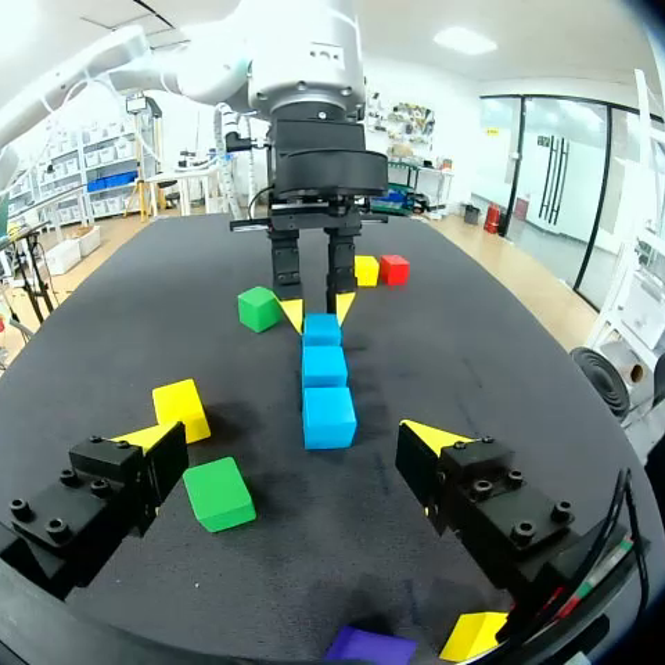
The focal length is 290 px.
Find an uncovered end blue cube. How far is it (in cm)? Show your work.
Position in the image: (329, 414)
Endpoints: (303, 419), (356, 417)
Span in pixels = √((356 - 303)² + (419 - 417)²) = 53 px
Actual span ≈ 3.2 cm
Distance = focal length × actual span / span in pixels = 290 × 3.2 / 53 = 17.5 cm
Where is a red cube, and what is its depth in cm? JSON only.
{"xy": [394, 266], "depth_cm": 36.0}
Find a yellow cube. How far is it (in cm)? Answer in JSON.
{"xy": [178, 405], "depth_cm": 16.5}
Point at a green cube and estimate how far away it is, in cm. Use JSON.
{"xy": [218, 492], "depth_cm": 12.3}
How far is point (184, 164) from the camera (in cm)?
212.9
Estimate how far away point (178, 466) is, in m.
0.093
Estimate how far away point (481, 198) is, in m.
3.989
